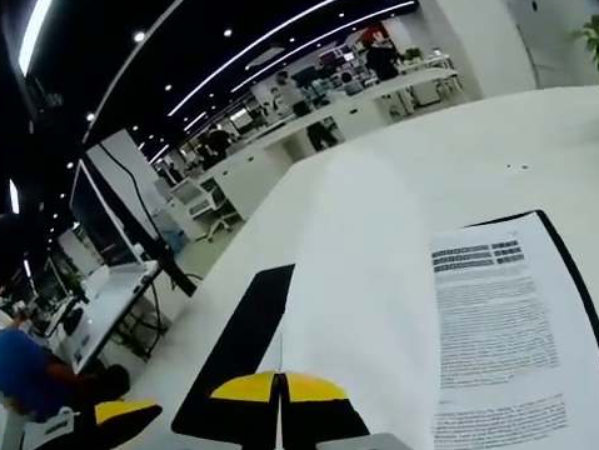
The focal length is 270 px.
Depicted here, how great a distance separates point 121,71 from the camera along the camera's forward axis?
238.9 centimetres

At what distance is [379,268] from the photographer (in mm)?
324

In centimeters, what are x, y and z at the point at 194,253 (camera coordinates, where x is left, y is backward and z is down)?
(134.5, -319.1, 34.2)

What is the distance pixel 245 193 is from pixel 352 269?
2555mm

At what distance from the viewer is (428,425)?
5.34 inches

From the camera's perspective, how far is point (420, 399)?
15.9 cm

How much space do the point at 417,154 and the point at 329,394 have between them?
617 millimetres

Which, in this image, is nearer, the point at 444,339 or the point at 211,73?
the point at 444,339

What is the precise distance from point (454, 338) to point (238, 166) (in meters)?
2.691

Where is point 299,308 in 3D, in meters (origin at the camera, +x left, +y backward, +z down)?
(-0.001, -0.343, 0.111)

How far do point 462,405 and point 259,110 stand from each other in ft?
20.789

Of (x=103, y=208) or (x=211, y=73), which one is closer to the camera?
(x=103, y=208)

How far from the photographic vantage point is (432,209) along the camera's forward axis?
379 millimetres

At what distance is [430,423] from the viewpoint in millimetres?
136

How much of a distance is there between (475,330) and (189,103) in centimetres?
633.3

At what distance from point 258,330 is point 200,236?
3.320 metres

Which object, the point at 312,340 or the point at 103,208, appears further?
the point at 103,208

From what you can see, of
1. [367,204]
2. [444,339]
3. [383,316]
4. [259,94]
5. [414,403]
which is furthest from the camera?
[259,94]

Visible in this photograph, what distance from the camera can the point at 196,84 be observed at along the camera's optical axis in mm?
4781

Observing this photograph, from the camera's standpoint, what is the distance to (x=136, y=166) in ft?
13.666

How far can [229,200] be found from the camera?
316.3cm

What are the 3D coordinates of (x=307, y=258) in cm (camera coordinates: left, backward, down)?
(-1.3, -44.4, 5.6)

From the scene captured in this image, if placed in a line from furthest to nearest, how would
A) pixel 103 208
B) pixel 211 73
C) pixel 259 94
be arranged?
pixel 259 94 > pixel 211 73 > pixel 103 208
